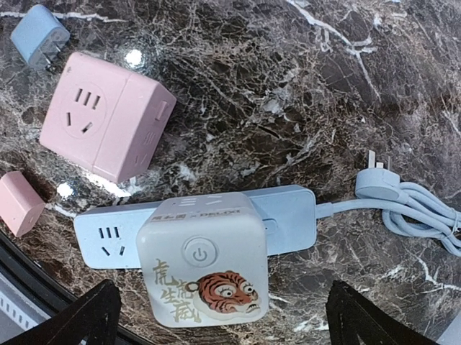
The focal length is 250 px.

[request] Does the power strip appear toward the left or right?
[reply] left
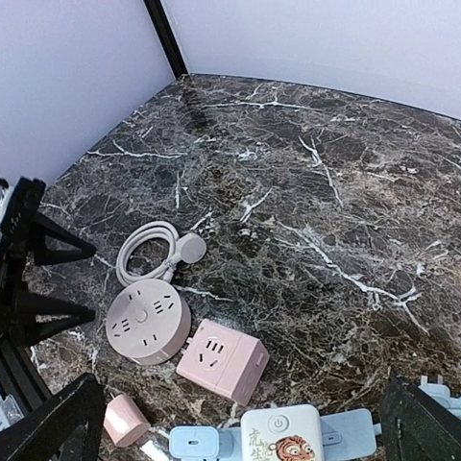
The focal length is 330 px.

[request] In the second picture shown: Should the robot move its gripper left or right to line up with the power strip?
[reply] right
